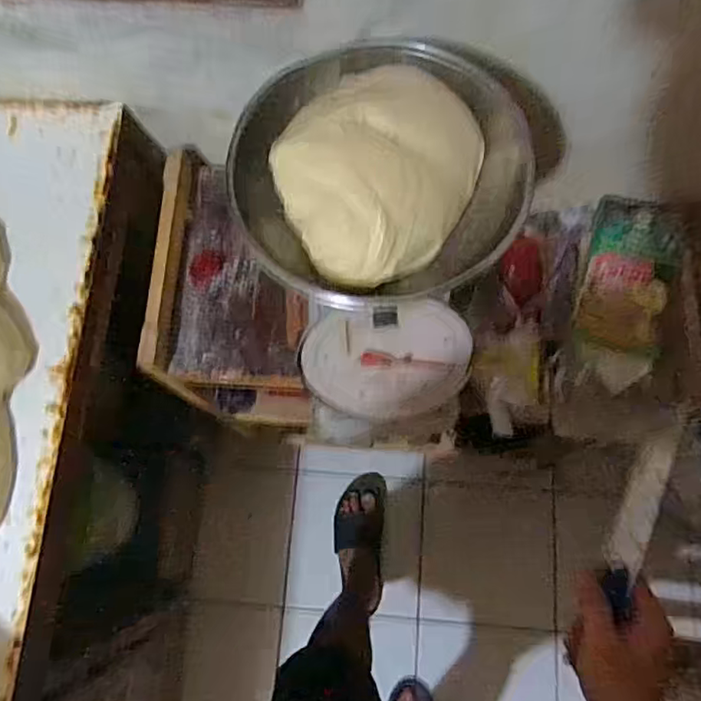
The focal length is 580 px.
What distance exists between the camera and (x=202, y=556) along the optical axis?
1278mm

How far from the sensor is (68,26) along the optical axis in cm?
62.8

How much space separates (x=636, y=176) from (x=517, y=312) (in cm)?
25.3

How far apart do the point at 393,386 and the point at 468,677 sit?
36.33 inches

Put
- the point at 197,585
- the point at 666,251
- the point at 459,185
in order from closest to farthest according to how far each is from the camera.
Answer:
the point at 459,185
the point at 666,251
the point at 197,585

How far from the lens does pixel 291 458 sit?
4.512 ft

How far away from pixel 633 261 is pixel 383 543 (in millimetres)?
838

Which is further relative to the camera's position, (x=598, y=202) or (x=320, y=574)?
(x=320, y=574)

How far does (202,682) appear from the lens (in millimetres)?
1238

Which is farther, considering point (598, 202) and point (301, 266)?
point (598, 202)

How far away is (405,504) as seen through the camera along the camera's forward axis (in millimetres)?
1345

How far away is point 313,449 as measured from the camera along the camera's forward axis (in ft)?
4.524

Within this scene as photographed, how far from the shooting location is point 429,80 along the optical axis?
19.40 inches

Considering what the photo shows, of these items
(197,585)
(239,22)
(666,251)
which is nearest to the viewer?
(239,22)

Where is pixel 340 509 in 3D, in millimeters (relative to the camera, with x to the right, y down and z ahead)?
(-24, 363, 1332)

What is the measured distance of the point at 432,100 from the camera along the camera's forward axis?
482 mm

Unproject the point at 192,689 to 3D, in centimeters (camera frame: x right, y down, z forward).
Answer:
(-33.3, 71.5, 123.1)

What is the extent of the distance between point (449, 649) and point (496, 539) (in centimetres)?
25.8

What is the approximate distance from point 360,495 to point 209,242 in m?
0.745

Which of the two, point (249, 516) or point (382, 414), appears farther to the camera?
point (249, 516)

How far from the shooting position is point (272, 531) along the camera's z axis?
134.8 centimetres

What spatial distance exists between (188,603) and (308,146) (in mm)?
1093

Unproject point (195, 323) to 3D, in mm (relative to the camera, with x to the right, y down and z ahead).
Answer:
(-200, -35, 752)
